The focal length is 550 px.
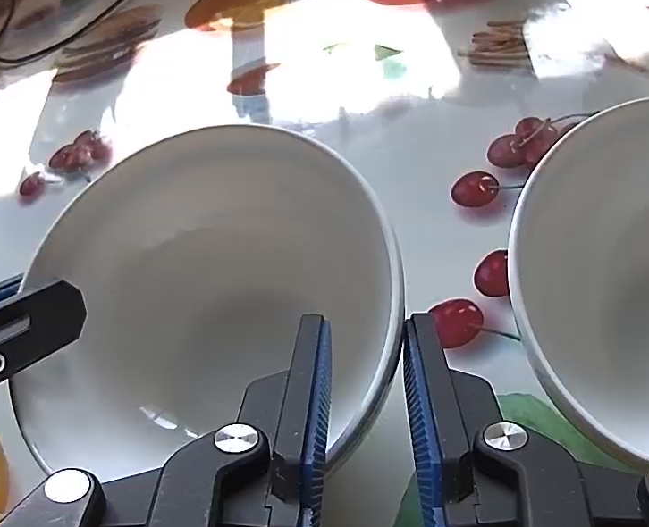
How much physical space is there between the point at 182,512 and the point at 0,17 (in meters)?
0.584

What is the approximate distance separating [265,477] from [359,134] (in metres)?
0.187

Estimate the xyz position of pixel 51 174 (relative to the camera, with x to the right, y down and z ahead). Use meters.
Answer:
(-0.160, -0.047, 0.290)

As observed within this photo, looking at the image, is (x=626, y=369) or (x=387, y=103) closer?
(x=626, y=369)

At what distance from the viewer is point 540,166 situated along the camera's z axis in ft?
0.450

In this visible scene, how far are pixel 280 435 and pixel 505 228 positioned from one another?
14.2 centimetres

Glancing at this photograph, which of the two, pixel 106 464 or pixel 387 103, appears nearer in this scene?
pixel 106 464

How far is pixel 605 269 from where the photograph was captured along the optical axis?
0.146 m

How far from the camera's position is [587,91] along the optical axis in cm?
22.1

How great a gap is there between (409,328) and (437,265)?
0.086 metres

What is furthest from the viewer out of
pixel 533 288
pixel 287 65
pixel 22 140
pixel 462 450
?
pixel 22 140

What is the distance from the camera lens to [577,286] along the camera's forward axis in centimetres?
14.1

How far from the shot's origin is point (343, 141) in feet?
0.796

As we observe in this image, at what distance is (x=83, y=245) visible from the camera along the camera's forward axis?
0.161 metres

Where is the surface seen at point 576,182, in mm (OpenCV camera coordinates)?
(70, -21, 140)

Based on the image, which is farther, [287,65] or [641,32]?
[287,65]

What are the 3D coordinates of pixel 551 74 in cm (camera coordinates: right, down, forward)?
(10.7, -8.7, 23.2)

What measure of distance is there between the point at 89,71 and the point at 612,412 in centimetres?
36.1

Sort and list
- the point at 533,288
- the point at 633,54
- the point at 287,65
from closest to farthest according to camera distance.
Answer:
the point at 533,288, the point at 633,54, the point at 287,65

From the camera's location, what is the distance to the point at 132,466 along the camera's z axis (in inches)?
5.49

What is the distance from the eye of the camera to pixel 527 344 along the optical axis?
117 mm

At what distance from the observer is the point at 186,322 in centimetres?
17.4

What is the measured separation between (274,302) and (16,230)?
19.2 cm
